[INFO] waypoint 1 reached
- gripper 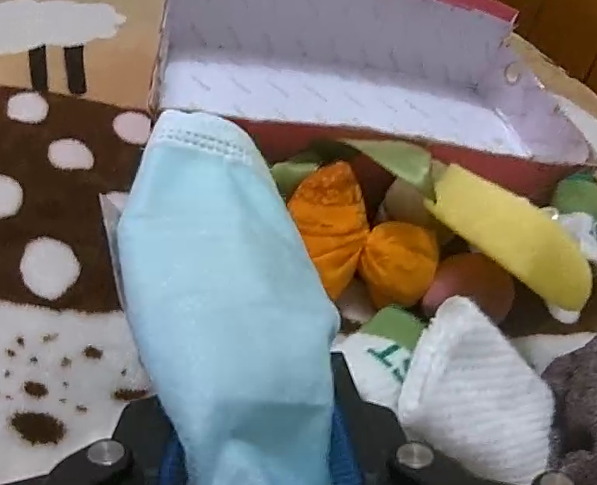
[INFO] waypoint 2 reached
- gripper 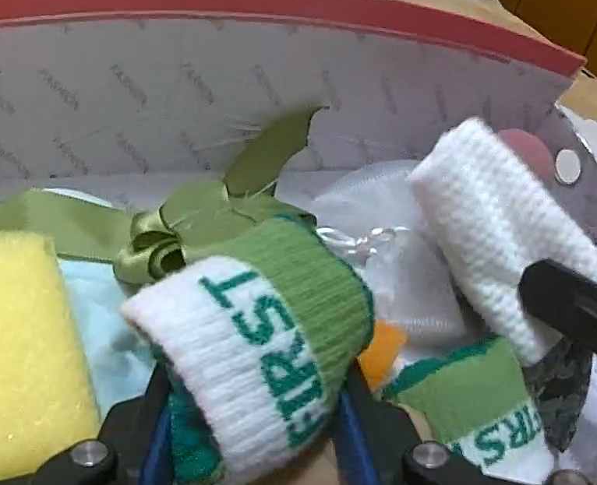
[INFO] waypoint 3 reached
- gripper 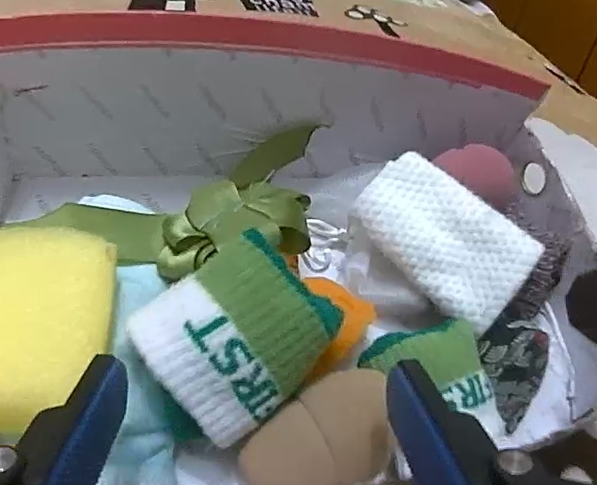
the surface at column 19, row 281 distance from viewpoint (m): 0.125
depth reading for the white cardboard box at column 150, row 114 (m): 0.202
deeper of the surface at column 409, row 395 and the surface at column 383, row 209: surface at column 383, row 209
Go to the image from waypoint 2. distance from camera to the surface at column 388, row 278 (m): 0.162
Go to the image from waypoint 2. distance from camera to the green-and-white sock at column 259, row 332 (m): 0.091
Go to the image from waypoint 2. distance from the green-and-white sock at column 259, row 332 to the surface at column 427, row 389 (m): 0.062
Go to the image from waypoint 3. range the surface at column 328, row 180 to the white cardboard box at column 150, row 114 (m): 0.102
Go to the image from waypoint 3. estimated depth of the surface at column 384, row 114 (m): 0.229
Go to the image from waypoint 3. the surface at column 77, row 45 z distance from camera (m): 0.163
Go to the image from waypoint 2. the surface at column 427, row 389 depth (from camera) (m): 0.127
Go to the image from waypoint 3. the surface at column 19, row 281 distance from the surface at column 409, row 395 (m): 0.114
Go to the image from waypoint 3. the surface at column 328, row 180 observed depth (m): 0.256
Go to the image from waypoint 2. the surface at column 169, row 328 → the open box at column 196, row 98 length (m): 0.114
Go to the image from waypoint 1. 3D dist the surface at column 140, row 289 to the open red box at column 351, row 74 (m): 0.307
